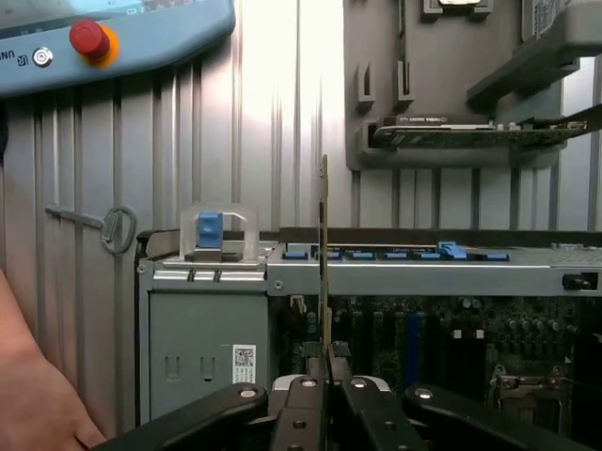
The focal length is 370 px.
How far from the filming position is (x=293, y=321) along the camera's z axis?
0.285 metres

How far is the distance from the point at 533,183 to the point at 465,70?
0.131 metres

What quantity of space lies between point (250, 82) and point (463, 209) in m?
0.245

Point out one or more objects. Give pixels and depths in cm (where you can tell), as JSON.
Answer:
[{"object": "red stop button", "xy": [90, 37], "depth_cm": 30.5}, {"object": "ram", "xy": [322, 257]}]

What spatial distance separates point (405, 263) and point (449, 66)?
24.5 centimetres

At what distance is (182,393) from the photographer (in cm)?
20.7

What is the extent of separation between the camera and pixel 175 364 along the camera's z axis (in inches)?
8.14

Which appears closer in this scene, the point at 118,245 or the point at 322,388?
the point at 322,388

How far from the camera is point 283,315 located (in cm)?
28.8

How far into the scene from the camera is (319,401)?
0.094m

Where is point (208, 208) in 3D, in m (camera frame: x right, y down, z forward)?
(-0.058, -0.014, 0.235)

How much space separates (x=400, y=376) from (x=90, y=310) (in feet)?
1.027

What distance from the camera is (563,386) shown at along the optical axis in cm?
35.0

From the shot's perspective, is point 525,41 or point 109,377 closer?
point 525,41

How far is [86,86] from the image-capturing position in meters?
0.363

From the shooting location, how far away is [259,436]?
0.305 feet

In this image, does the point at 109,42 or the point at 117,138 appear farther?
the point at 117,138

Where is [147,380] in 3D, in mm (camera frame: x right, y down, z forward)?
(-85, 84, 206)
